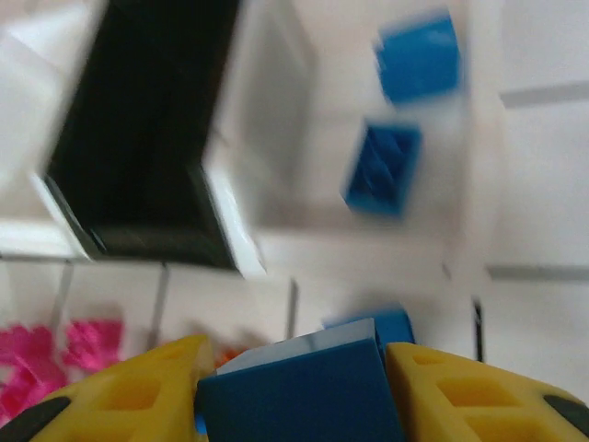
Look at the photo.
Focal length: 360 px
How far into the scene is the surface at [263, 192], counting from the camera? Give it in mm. 194 millimetres
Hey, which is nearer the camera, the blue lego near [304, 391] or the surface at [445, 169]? The blue lego near [304, 391]
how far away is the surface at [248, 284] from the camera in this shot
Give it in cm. 23.1 centimetres
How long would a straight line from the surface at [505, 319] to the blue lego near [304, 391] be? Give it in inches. 6.0 inches
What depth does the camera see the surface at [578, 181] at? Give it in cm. 18.1 centimetres
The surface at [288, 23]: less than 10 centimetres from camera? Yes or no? No
